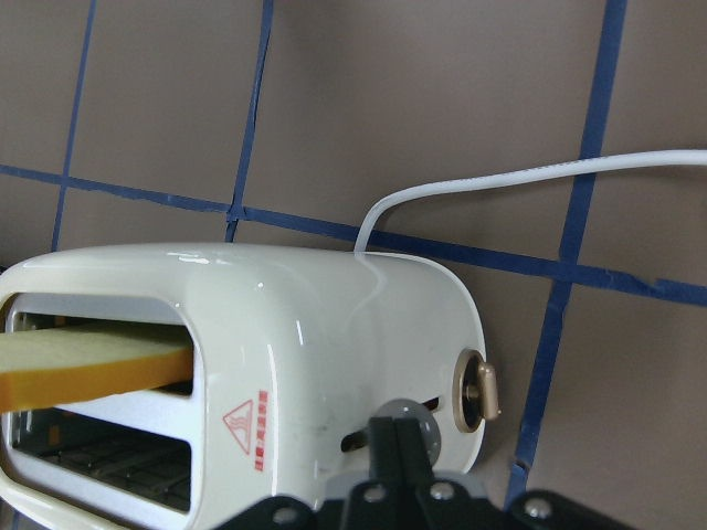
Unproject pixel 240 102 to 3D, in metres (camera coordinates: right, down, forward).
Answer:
(-0.092, -0.123, 0.393)

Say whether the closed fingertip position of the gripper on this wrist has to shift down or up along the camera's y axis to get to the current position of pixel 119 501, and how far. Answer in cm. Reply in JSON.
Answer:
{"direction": "down", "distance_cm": 3.5}

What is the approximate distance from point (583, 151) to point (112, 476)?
0.887 ft

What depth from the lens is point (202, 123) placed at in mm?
414

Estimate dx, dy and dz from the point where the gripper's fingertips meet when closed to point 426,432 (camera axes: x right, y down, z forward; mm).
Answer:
(10, -6, 1)

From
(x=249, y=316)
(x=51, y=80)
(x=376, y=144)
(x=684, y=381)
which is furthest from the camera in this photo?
(x=51, y=80)

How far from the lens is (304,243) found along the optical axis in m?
0.356

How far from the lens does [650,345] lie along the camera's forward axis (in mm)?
244

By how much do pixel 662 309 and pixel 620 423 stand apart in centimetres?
5.9

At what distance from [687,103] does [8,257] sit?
64.5 centimetres

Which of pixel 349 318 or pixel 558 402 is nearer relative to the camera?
pixel 349 318

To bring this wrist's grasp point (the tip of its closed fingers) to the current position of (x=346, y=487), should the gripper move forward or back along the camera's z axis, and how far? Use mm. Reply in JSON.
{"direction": "back", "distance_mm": 23}

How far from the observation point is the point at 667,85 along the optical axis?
24.5cm

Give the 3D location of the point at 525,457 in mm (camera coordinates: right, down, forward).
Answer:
(88, 104, 271)

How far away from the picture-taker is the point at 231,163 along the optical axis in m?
0.395

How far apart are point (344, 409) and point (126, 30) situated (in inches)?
18.17

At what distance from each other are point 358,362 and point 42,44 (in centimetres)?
58.4

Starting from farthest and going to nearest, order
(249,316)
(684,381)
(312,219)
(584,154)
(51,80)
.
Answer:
(51,80) > (312,219) > (584,154) > (684,381) > (249,316)

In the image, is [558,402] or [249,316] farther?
[558,402]

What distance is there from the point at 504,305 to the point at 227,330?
6.58 inches

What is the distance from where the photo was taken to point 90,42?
1.661 ft

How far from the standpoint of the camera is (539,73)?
27.7 centimetres

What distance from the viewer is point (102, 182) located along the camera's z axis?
1.584ft

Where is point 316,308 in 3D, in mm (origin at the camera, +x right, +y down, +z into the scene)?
(-14, 15, 167)

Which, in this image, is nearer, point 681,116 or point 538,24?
point 681,116

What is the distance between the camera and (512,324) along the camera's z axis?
0.278 meters

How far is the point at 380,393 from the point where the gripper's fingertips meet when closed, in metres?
0.022
